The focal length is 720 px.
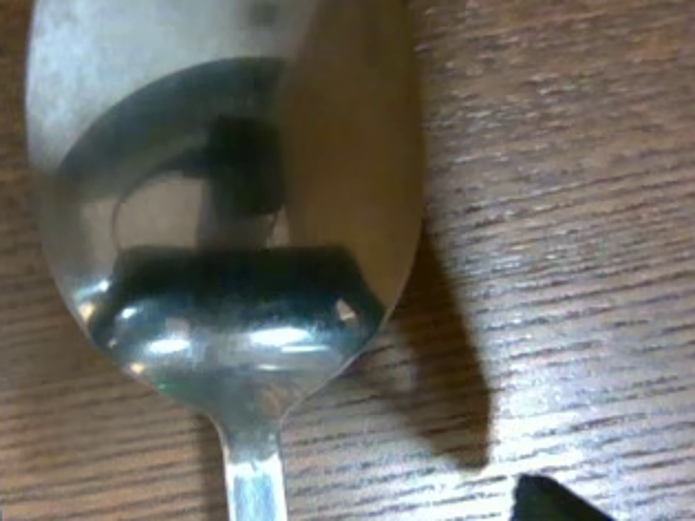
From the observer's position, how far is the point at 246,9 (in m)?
0.070

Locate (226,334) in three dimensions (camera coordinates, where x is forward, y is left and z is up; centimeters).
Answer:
(7.3, 1.3, -0.8)

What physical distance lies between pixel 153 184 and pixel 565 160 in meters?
0.054

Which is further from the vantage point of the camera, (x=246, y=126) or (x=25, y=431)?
(x=25, y=431)

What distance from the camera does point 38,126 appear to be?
0.232 feet

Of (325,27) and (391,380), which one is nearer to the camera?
(325,27)

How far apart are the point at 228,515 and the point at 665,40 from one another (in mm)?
87

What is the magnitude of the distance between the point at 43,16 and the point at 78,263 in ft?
0.085

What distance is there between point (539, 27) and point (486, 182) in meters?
0.020

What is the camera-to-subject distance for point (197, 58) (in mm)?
69

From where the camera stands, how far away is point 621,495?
0.373 ft

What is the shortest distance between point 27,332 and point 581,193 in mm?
75

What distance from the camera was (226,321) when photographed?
7.2 cm

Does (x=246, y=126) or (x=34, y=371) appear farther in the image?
(x=34, y=371)

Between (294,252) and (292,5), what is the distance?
2.5 centimetres

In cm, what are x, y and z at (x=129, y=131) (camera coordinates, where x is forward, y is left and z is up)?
(6.9, 2.2, 1.3)

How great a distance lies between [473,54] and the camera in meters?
0.089

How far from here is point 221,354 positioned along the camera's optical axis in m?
0.074

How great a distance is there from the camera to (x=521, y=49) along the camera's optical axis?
9.0 centimetres

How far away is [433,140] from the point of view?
0.092 m

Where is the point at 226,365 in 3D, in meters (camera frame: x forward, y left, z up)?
(0.075, 0.013, -0.011)
